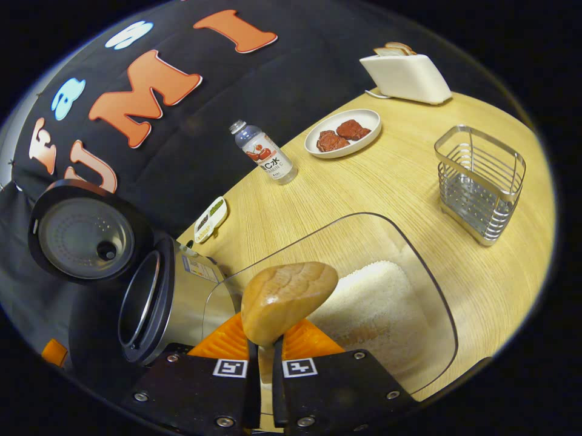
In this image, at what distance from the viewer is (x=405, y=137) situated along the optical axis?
31.1 cm

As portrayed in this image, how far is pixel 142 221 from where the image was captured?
10.24 inches

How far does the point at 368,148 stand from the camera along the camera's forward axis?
1.180ft

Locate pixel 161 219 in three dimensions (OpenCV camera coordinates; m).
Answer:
(-0.540, 0.005, 0.689)

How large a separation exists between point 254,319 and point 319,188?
13.07 inches

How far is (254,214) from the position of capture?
18.57 inches

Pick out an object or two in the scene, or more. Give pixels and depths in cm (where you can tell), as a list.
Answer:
- toaster (407,75)
- plate (344,134): 40.7 cm
- wooden spoon (286,297)
- wire chopstick holder (480,181)
- bottle (265,151): 38.0 cm
- clear rice container (389,303)

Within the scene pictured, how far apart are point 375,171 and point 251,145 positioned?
0.807 feet

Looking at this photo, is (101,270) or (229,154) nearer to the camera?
(101,270)

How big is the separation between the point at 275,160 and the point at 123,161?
0.570 metres

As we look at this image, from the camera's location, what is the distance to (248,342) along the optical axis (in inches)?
3.34

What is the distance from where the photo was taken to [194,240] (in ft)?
1.872

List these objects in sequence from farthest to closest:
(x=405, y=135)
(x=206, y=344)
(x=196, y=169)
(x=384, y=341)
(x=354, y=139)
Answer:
(x=196, y=169)
(x=354, y=139)
(x=405, y=135)
(x=384, y=341)
(x=206, y=344)

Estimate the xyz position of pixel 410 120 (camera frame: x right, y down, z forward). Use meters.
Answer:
(0.279, -0.244, 0.323)

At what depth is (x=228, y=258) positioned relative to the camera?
418mm

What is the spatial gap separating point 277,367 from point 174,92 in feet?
2.357

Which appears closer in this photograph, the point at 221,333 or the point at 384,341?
the point at 221,333

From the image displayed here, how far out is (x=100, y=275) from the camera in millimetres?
221
